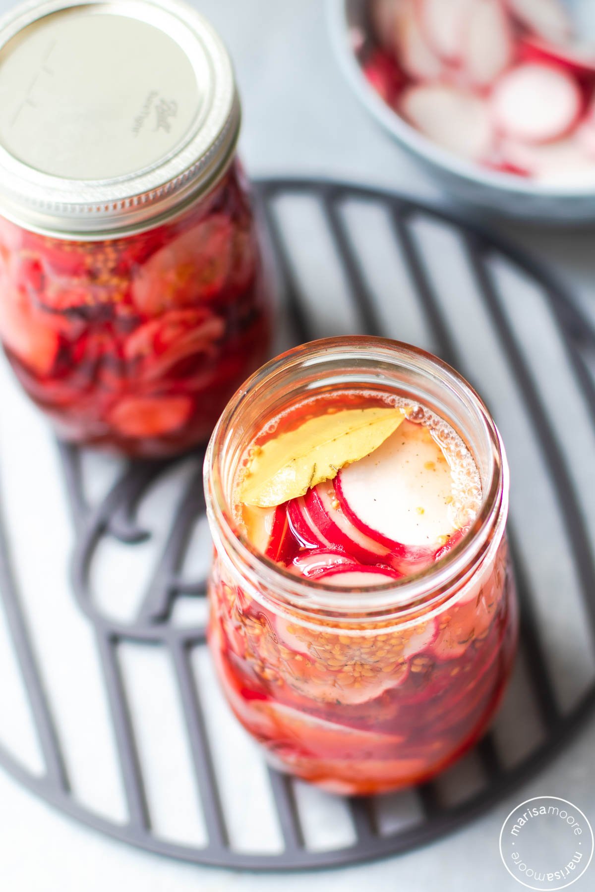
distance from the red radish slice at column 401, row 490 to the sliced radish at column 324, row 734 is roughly 6.6 centimetres
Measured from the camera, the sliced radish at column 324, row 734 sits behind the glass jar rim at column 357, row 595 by 4.8 centimetres.
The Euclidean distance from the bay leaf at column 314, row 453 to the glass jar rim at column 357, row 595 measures 4.9 centimetres.
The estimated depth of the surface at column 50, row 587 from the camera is 45.7 centimetres.
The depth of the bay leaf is 35.3 centimetres.
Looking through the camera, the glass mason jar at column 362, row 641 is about 33.2 centimetres away.
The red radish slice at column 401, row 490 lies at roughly 35.2 centimetres from the camera.
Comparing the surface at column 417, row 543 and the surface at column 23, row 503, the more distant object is the surface at column 23, row 503.
